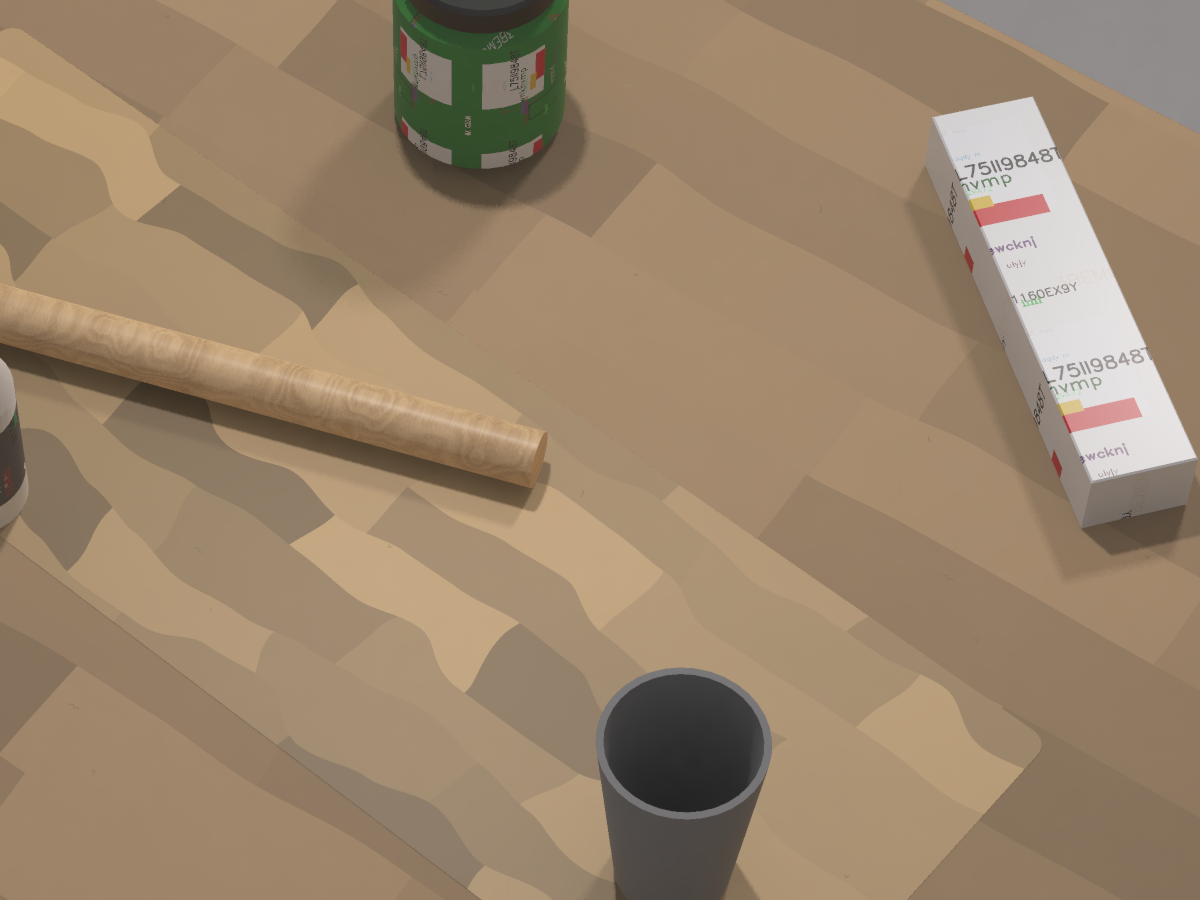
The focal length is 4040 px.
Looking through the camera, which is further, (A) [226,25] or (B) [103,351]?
(A) [226,25]

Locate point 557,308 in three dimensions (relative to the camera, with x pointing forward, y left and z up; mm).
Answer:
(1774, 19, 62)

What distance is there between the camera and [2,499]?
168.4 centimetres

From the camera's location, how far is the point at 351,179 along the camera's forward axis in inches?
71.36

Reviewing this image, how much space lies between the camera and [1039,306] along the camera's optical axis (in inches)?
68.48

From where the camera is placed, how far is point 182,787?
64.11 inches

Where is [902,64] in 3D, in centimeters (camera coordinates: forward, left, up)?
(186.2, -13.9, 17.7)

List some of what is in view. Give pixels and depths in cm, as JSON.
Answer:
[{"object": "cup", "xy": [680, 768], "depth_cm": 159.9}]

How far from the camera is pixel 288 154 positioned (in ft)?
5.970

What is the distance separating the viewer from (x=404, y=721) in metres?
1.649

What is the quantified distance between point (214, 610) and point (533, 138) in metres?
0.276

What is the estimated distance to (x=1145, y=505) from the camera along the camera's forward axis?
5.624 feet

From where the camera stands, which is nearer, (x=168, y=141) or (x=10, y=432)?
(x=10, y=432)

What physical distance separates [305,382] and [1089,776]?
369 millimetres

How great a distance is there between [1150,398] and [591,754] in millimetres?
286

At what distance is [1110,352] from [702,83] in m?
0.247

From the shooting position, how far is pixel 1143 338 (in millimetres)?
1775

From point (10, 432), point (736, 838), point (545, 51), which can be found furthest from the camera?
point (545, 51)
